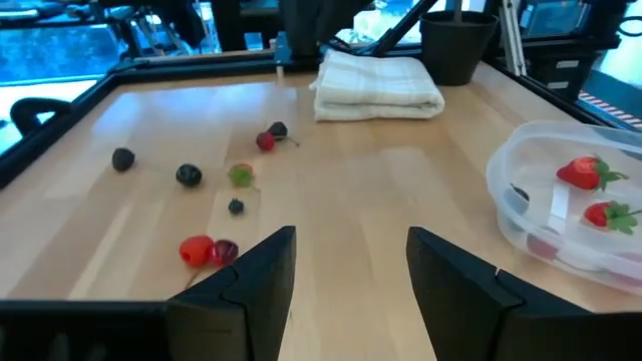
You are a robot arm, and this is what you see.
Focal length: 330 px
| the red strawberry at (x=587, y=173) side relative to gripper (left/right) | right |
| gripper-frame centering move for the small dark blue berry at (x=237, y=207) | left 9.2 centimeters, then down 6.8 centimeters |
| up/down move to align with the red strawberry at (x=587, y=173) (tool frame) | down 3.8 centimeters |
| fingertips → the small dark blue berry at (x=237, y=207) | 21.4 centimeters |
